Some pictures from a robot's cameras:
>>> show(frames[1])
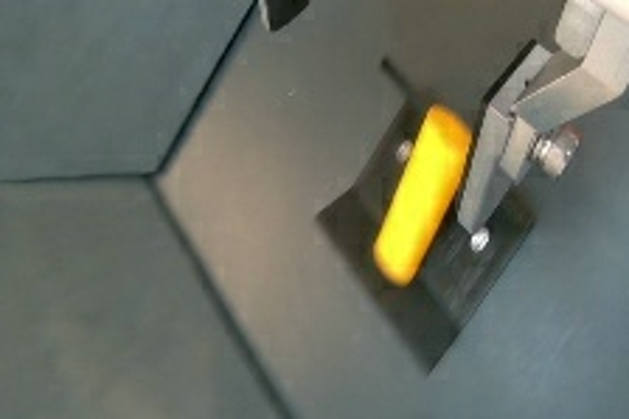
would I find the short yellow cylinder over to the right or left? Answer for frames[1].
right
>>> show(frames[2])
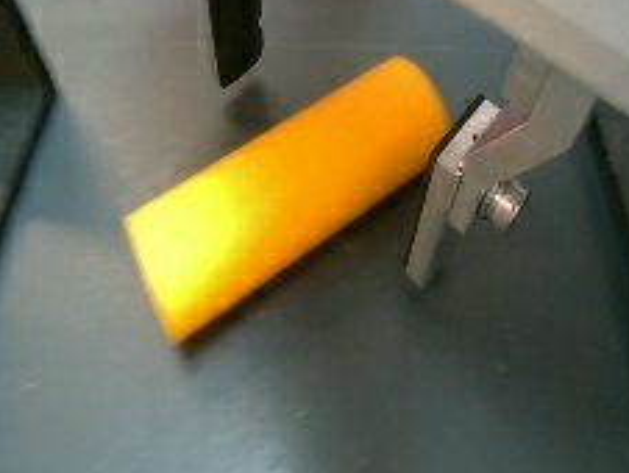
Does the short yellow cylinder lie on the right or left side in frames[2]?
left
